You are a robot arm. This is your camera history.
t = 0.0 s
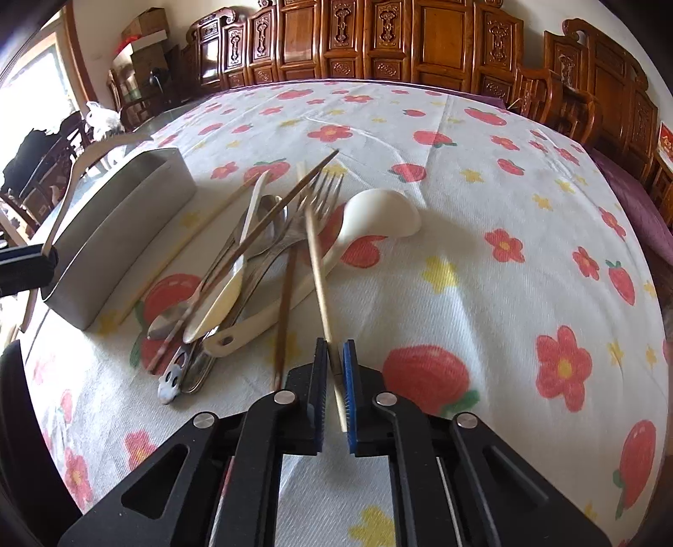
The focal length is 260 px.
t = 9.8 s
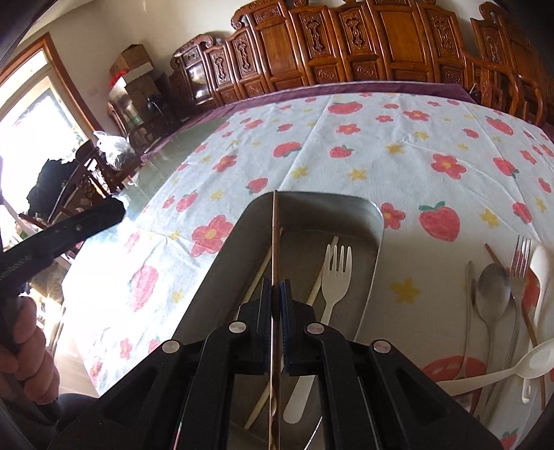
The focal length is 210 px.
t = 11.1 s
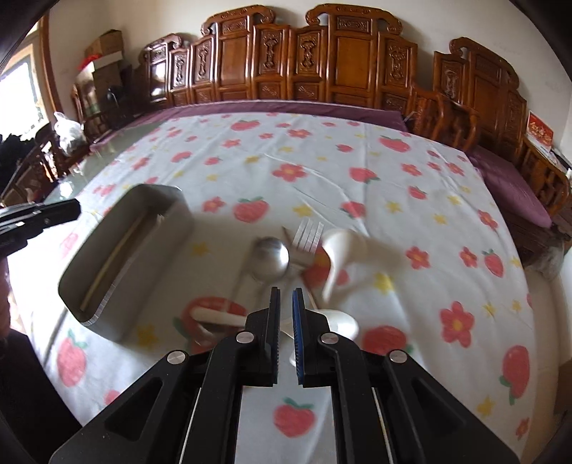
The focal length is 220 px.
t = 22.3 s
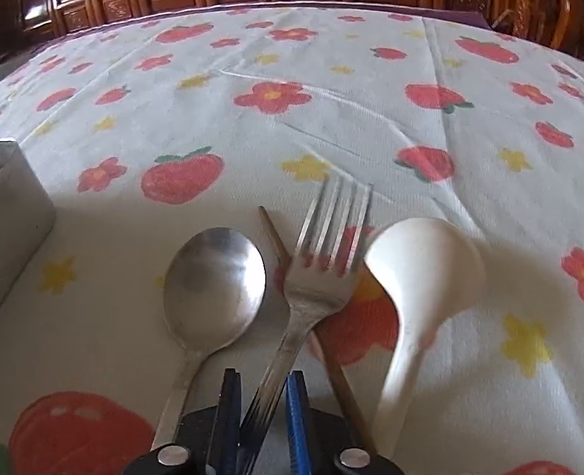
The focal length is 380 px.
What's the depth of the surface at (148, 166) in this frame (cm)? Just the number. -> 22.8
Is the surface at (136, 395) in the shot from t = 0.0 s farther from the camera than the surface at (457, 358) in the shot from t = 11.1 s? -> no
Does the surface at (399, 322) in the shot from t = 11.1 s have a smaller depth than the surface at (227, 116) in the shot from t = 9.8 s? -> yes
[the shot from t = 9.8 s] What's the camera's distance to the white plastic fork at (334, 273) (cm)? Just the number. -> 17.4
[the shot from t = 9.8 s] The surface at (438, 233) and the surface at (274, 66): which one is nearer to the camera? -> surface at (438, 233)
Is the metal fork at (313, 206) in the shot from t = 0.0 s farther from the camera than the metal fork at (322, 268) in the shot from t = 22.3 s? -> yes
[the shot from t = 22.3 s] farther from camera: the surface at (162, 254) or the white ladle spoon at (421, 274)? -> surface at (162, 254)
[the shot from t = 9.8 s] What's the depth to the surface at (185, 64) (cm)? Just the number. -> 117.9
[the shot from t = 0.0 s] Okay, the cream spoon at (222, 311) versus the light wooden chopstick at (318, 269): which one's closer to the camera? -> cream spoon
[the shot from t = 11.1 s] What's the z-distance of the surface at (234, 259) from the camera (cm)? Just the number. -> 25.0
